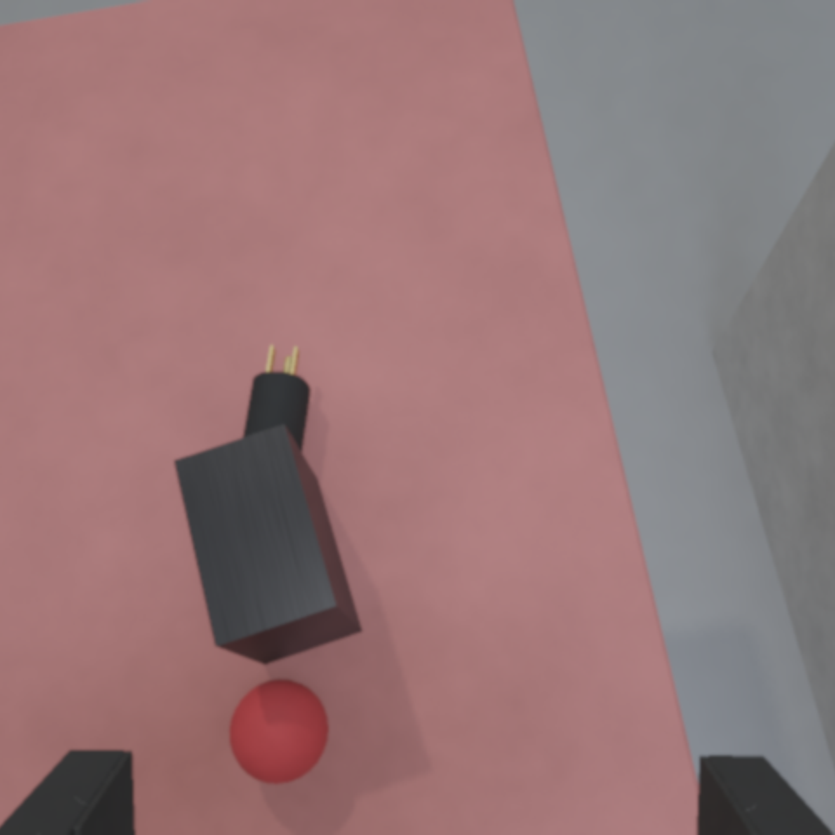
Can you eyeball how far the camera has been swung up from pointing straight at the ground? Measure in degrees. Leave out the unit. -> 22
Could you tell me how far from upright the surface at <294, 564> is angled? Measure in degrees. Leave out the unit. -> 90
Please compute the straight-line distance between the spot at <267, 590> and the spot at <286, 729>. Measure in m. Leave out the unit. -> 0.06
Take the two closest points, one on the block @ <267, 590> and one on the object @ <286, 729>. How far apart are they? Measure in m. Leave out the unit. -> 0.01
